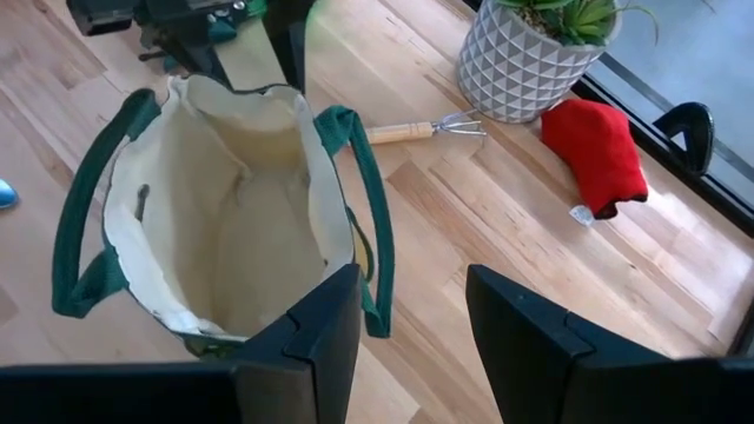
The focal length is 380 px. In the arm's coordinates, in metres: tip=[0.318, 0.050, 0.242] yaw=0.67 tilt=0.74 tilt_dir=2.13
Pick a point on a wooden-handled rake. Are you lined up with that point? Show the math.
Wooden-handled rake: at (427, 130)
Spot straight below the gripper: (379, 322)
Offset right in the image ≈ 0.062 m
Offset up in the image ≈ 0.215 m
Image right, in the arm's axes = (cos(yaw), sin(yaw)) = (cos(0.67), sin(0.67)) = (0.784, 0.621)
Image up, in the arm's axes = (-sin(yaw), cos(yaw)) = (-0.621, 0.784)
Move = offset right * image right + offset up * image up = 0.062 * (0.784, 0.621) + 0.215 * (-0.621, 0.784) = (-0.085, 0.207) m
Target = tip + move = (0.318, 0.050) + (-0.085, 0.207) = (0.233, 0.257) m
Distance to move = sqrt((-0.085)^2 + 0.207^2) = 0.224 m
Lined up (within 0.02 m)? 0.224 >= 0.02, so no
